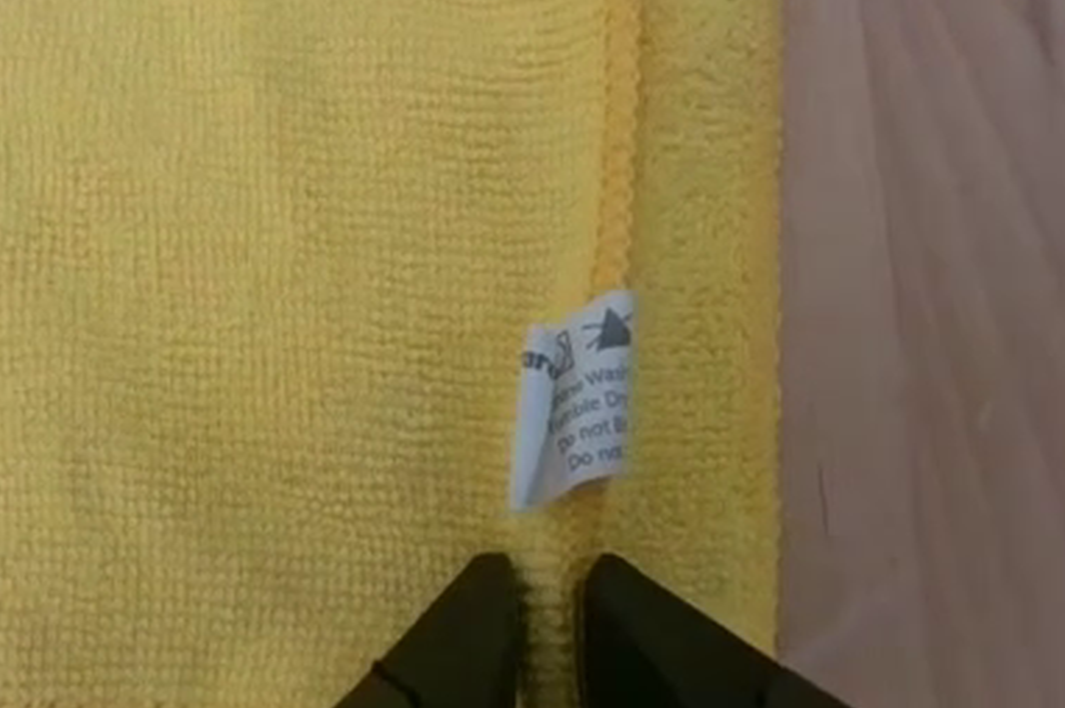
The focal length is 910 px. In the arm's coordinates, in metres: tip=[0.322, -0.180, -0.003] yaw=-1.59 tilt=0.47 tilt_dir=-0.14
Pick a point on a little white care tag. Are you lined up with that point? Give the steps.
Little white care tag: at (578, 397)
Going straight down, the gripper lands at: (545, 598)
Gap right in the picture ≈ 0.004 m
Gap up in the picture ≈ 0.025 m
Picture right, in the arm's axes = (cos(yaw), sin(yaw)) = (cos(-1.59), sin(-1.59)) = (-0.019, -1.000)
Picture up, in the arm's axes = (-sin(yaw), cos(yaw)) = (1.000, -0.019)
Move = gap right × picture right + gap up × picture up = 0.004 × (-0.019, -1.000) + 0.025 × (1.000, -0.019) = (0.025, -0.004) m
New position = tip + move = (0.322, -0.180) + (0.025, -0.004) = (0.347, -0.184) m
Length of the move = √(0.025² + (-0.004)²) = 0.025 m
Lined up (within 0.02 m)? 0.025 ≥ 0.02, so no
